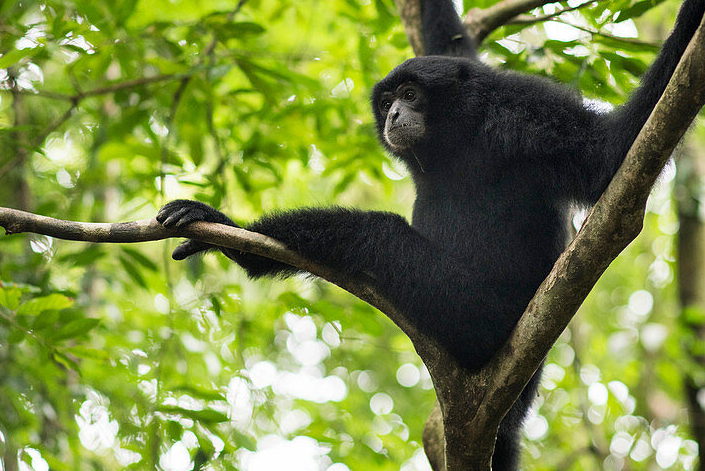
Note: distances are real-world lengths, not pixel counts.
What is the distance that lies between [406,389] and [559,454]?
14.3 ft

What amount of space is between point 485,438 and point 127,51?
6057 mm

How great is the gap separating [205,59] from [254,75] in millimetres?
527

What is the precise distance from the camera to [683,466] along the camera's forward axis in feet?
55.1

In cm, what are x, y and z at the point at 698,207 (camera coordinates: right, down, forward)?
(385, -31, 1686)

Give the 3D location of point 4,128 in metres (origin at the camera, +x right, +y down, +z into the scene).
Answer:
(-2.19, -0.67, 9.50)

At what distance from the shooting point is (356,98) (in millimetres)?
13916

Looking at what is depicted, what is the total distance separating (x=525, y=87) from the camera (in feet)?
26.7

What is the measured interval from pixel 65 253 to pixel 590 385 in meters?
5.80

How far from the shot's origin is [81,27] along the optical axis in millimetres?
9405

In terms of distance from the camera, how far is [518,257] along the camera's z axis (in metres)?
8.15

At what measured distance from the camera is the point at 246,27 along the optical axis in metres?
10.9

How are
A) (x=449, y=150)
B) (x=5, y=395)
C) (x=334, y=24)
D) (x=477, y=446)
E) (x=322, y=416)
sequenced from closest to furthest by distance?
(x=477, y=446) → (x=449, y=150) → (x=5, y=395) → (x=334, y=24) → (x=322, y=416)

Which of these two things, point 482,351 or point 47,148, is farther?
point 47,148

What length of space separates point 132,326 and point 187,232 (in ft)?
29.6

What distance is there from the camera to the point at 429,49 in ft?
33.5

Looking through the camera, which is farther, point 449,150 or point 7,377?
point 7,377

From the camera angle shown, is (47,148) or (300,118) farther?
(47,148)

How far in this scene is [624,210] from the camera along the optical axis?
567 cm

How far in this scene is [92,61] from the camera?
33.7 ft

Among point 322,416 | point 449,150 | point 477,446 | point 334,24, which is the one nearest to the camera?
point 477,446

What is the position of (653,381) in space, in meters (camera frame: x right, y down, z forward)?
(3.86, 1.87, 19.49)

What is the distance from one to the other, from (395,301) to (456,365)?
636 mm
